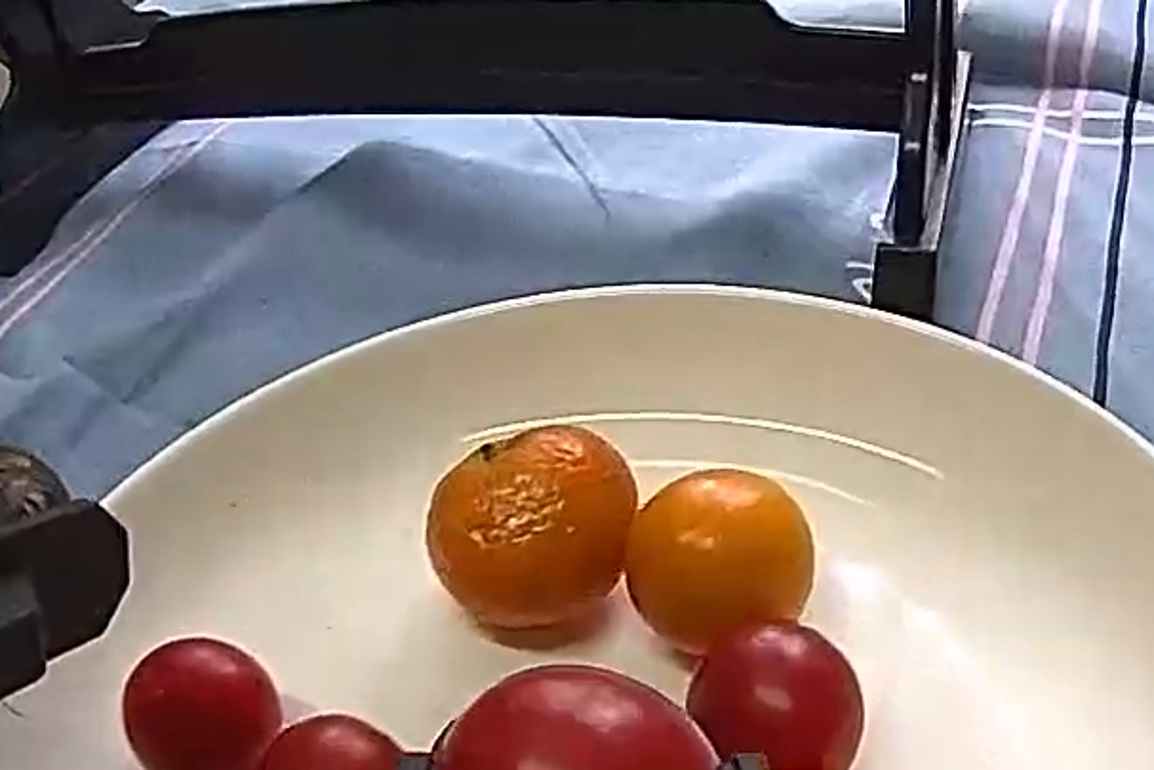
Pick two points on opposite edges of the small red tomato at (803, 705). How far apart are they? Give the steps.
Actual size ≈ 3.0 cm
Opposite edges: (699, 665), (864, 729)
Size in pixels = √((864 − 699)² + (729 − 665)²) = 177 px
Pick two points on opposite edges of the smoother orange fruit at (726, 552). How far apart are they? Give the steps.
Actual size ≈ 3.6 cm
Opposite edges: (628, 592), (807, 520)
Size in pixels = √((807 − 628)² + (592 − 520)²) = 193 px
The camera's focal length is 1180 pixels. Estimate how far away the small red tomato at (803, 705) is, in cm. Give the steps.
Distance = focal length × actual size ÷ size in pixels = 1180 × 3.0 ÷ 177 = 20.0 cm
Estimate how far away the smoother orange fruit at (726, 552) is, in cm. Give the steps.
Distance = focal length × actual size ÷ size in pixels = 1180 × 3.6 ÷ 193 = 22.0 cm
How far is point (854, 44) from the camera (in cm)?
32.6
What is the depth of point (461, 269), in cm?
35.9
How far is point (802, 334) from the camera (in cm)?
26.0
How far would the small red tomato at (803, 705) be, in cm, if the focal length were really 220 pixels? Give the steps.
Distance = focal length × actual size ÷ size in pixels = 220 × 3.0 ÷ 177 = 3.7 cm
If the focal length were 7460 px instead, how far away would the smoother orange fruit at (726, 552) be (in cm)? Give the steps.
Distance = focal length × actual size ÷ size in pixels = 7460 × 3.6 ÷ 193 = 139.2 cm
